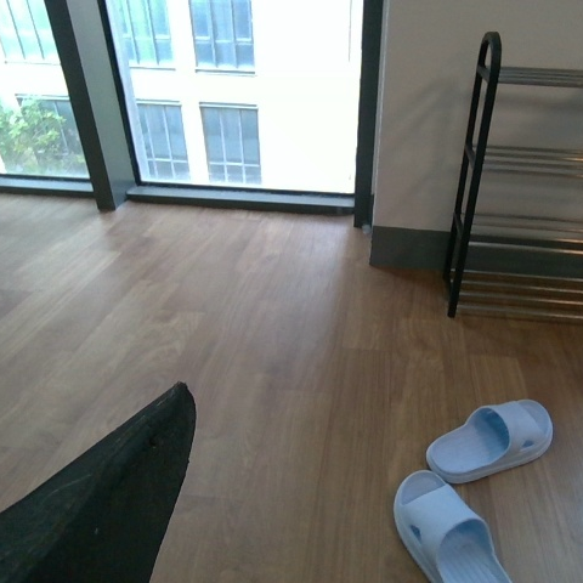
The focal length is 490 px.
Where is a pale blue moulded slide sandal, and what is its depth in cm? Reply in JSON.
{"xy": [504, 436], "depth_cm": 72.1}
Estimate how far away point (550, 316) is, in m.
1.025
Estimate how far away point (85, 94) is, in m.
1.394
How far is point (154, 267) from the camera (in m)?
1.185
